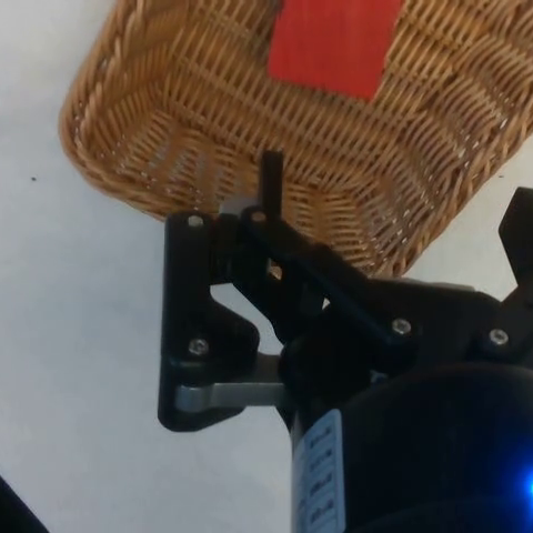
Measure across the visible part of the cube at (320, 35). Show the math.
Actual span ≈ 4.9 cm
Edge pixels: (274, 25), (388, 51)
Apparent span = √((388 − 274)² + (51 − 25)²) = 117 px
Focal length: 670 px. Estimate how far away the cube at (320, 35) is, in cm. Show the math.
Depth = focal length × actual span ÷ apparent span = 670 × 4.9 ÷ 117 = 28.1 cm
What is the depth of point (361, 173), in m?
0.39
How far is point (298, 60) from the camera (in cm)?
28.9
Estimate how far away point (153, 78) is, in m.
0.35
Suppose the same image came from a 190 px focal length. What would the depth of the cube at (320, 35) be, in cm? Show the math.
Depth = focal length × actual span ÷ apparent span = 190 × 4.9 ÷ 117 = 8.0 cm
